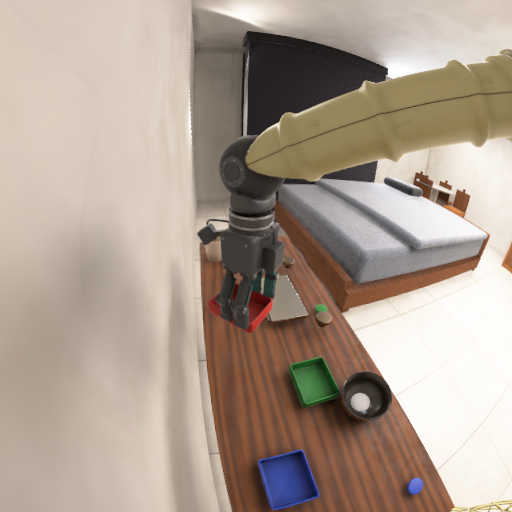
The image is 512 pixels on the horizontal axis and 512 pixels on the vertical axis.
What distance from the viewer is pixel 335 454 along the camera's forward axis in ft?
0.892

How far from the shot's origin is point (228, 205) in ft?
12.230

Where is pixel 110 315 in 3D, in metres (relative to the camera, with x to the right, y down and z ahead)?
(-0.209, 0.085, 0.268)

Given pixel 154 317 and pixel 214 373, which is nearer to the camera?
pixel 214 373

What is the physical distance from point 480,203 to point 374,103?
224.38 inches

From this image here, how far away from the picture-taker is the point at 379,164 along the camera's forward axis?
4.123 m

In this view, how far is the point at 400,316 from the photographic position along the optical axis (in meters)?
1.594

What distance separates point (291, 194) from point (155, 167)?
87.57 inches

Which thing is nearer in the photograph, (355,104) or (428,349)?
(355,104)

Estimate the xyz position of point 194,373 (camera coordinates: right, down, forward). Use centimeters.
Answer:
(-31.6, 60.4, 101.6)

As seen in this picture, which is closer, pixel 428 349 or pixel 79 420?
pixel 79 420

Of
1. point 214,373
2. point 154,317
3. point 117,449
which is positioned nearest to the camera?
point 117,449

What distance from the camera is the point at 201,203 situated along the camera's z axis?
3.810 meters

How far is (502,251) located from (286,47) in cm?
541.2

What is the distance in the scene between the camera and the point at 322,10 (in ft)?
3.837

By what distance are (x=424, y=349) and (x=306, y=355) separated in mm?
1502

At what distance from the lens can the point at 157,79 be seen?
1.759 ft

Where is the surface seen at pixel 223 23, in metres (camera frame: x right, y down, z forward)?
(-0.378, -2.703, 1.579)

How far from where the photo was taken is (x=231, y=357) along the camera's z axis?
0.467 m

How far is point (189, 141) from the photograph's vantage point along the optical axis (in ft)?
7.385

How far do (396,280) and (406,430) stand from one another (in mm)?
1662

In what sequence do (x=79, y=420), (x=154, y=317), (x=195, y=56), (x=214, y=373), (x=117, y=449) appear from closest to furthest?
1. (x=79, y=420)
2. (x=117, y=449)
3. (x=214, y=373)
4. (x=154, y=317)
5. (x=195, y=56)

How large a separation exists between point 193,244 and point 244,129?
5.713 feet
